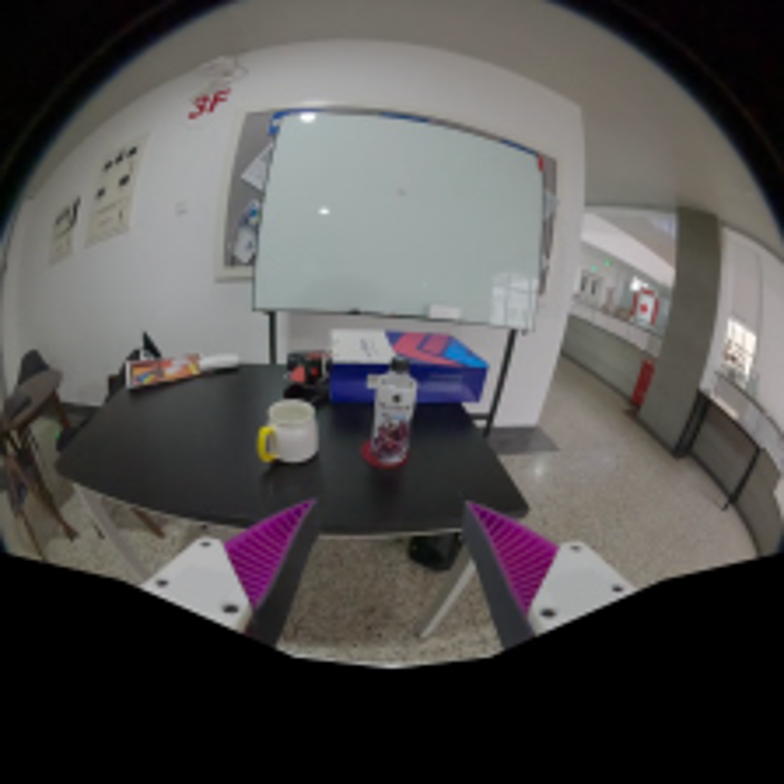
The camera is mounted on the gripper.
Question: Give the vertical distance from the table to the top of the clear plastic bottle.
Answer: 17.5 centimeters

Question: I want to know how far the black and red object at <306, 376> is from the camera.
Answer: 75.1 centimeters

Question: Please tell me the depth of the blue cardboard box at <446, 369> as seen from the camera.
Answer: 75.2 centimeters

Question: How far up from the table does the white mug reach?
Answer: 8.6 centimeters

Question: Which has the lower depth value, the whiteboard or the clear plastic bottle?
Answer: The clear plastic bottle

